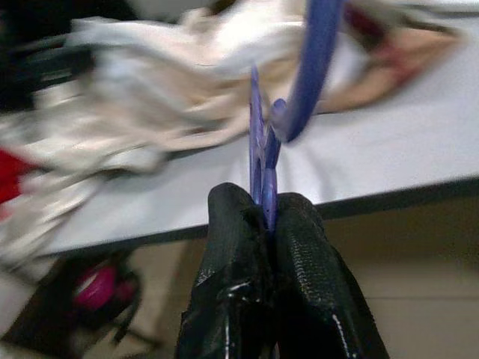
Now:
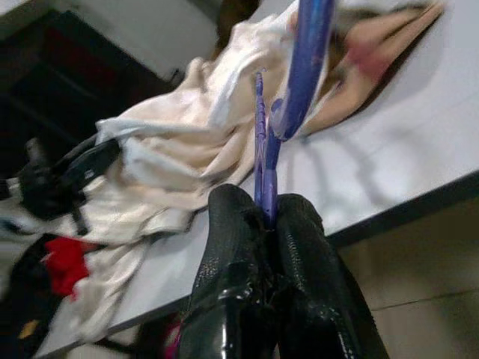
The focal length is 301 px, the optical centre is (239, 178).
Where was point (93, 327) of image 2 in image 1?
[22, 248]
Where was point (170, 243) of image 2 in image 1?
[133, 183]
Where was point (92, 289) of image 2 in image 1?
[27, 210]
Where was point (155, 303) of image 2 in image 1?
[105, 236]
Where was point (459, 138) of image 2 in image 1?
[458, 149]
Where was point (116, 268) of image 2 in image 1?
[60, 196]
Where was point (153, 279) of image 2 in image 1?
[105, 213]
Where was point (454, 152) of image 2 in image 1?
[452, 159]
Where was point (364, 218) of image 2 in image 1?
[357, 196]
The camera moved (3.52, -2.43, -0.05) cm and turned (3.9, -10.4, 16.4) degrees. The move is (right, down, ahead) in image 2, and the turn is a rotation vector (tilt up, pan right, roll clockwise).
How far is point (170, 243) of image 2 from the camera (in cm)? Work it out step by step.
In image 1: (133, 183)
Lens distortion: small
Without the rotation = (133, 183) rotated by (-3.9, 10.4, -16.4) degrees = (198, 224)
Shift in x = 198 − 170 = 28 px
Pixels from centre = 198 − 239 = -41 px
Depth = (focal length × move right − pixels from centre × move ahead) ÷ shift = (301 × 3.52 − (-41) × (-0.05)) ÷ 28 = (1059.52 − 2.05) ÷ 28 = 1057.47 ÷ 28 = 37.8 cm
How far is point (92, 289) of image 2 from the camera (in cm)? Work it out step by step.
In image 1: (27, 210)
Lens distortion: small
Without the rotation = (27, 210) rotated by (-3.9, 10.4, -16.4) degrees = (115, 273)
Shift in x = 115 − 92 = 23 px
Pixels from centre = 115 − 239 = -124 px
Depth = (focal length × move right − pixels from centre × move ahead) ÷ shift = (301 × 3.52 − (-124) × (-0.05)) ÷ 23 = (1059.52 − 6.2) ÷ 23 = 1053.32 ÷ 23 = 45.8 cm
